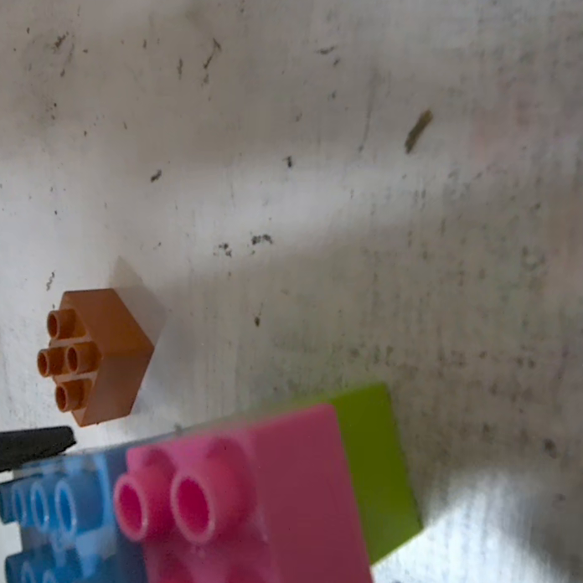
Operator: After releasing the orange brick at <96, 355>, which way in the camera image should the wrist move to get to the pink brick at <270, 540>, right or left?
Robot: right
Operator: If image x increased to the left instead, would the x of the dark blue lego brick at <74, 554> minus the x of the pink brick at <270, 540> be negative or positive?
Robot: positive
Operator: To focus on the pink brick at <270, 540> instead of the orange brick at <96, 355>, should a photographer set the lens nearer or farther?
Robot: nearer
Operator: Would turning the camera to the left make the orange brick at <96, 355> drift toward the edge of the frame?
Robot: no
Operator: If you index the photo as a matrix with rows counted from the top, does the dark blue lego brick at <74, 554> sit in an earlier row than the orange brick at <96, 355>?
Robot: no
